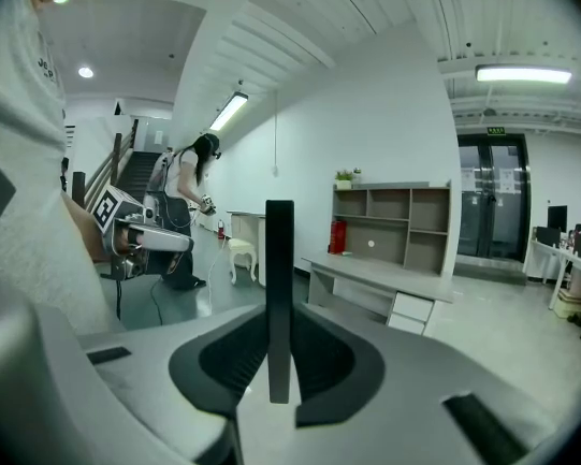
Question: Distance from camera: which is greater, the point at (425,141) or the point at (352,130)?
Answer: point at (352,130)

Question: Between the point at (386,126) and the point at (292,130), what's closest to the camera?
Answer: point at (386,126)

Question: What's the front-to-back distance from the point at (314,157) to the point at (228,270), relative to the camera, in m? Just the number.
Answer: 0.36

Question: Check: the point at (382,98) nearer than 0.7 metres to camera? True or false?
Answer: False

Question: Say how far the point at (425,141) is from the point at (292,130). Measure in m. Just the number.
Answer: 1.44

